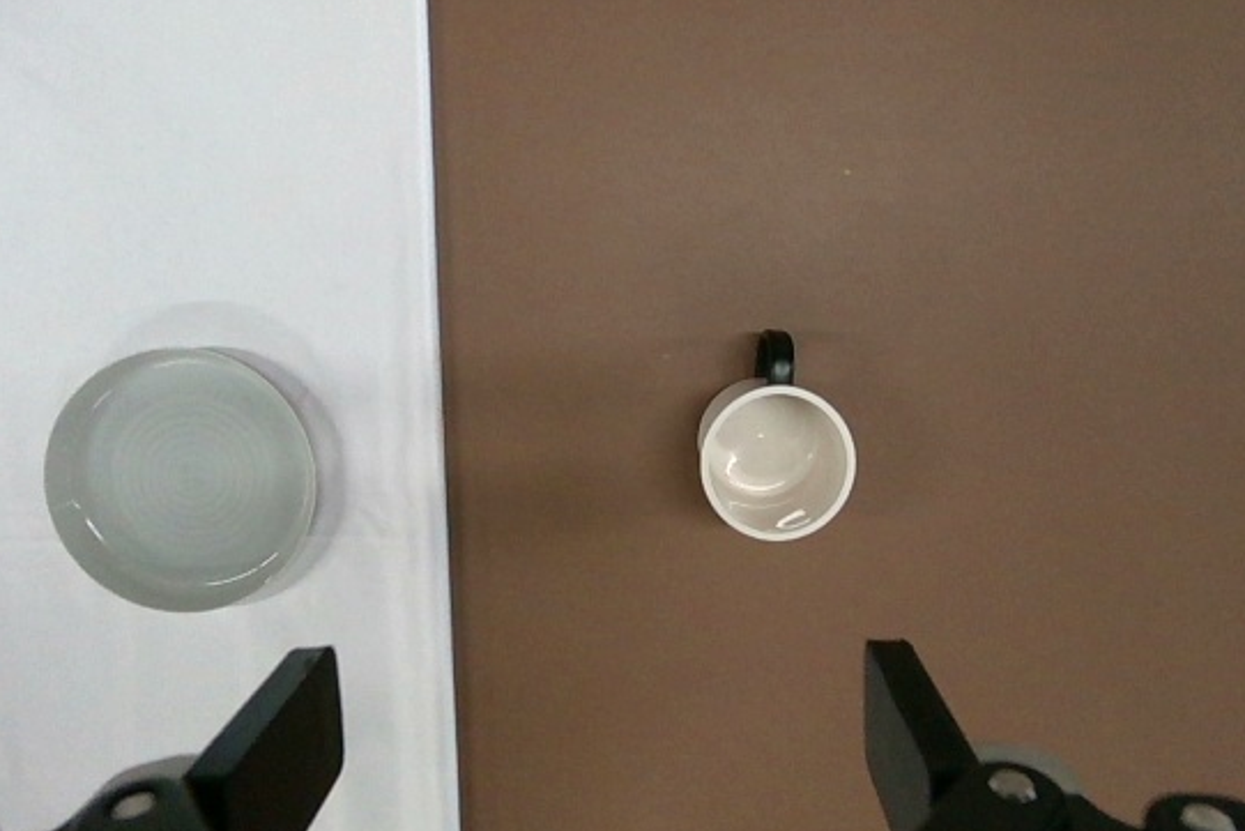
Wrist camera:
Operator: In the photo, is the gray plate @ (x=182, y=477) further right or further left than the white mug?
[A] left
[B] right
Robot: [A]
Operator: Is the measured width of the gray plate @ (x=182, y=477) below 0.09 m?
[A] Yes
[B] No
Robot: [B]
